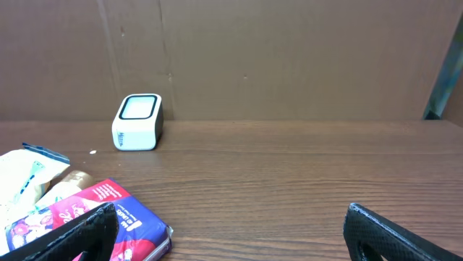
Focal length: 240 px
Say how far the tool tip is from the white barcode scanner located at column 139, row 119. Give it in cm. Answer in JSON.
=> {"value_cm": 44.6}
